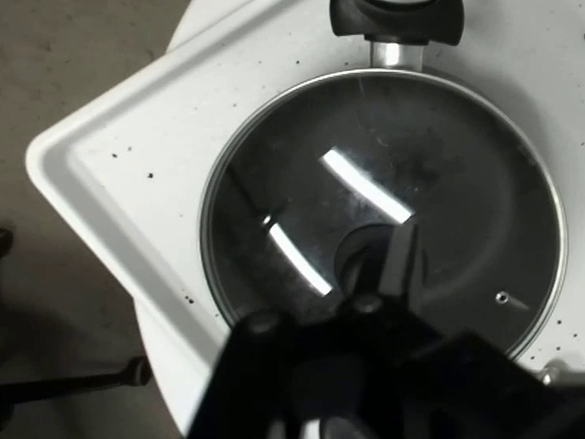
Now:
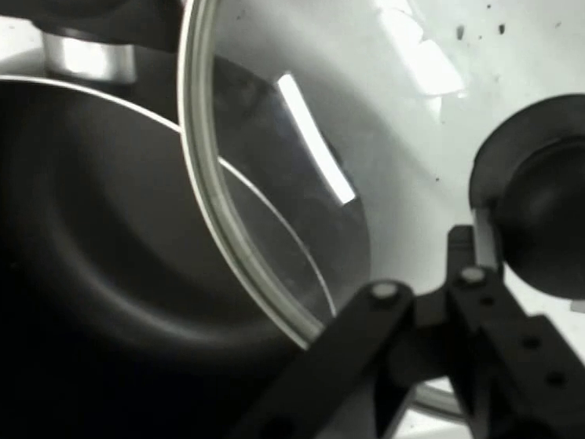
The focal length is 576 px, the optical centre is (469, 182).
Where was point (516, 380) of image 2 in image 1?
on the gripper
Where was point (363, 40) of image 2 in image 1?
[523, 54]
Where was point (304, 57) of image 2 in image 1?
[485, 74]
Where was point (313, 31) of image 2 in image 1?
[490, 54]
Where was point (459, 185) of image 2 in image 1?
out of view
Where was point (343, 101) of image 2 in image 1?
[513, 100]
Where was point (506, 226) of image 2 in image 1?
moved
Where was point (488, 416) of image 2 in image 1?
on the gripper
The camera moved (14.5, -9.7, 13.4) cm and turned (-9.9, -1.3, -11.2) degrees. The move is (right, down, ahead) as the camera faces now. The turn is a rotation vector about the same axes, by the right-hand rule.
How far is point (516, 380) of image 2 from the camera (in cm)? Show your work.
In image 1: it moves with the camera, so can't triangulate
Depth ≈ 9.0 cm
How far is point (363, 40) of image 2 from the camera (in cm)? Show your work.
In image 1: (523, 54)
Lens distortion: small
Without the rotation = (523, 54) rotated by (9.9, 1.3, 11.2) degrees = (575, -40)
Shift in x = 575 - 363 = 212 px
Pixels from centre = 575 - 469 = 106 px
Depth = (focal length × move right - pixels from centre × move ahead) / shift = (576 × 14.5 - 106 × 13.4) / 212 = (8352 - 1420.4) / 212 = 6931.6 / 212 = 32.7 cm
